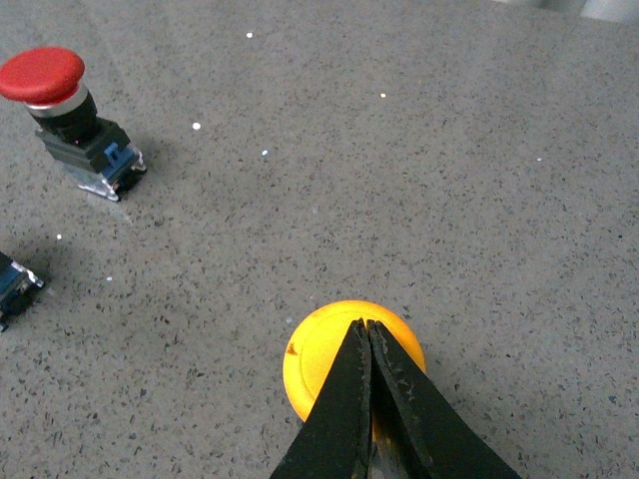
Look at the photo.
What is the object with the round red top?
It looks like a push button switch with a black and clear body.

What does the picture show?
Dark gripper fingers are over a round yellow object on a speckled grey surface, with a red-topped push button and part of another dark item at the left.

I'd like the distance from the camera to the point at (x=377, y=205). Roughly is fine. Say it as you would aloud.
nine inches

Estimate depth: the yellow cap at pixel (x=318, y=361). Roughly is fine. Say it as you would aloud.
four inches

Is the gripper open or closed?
It looks closed.

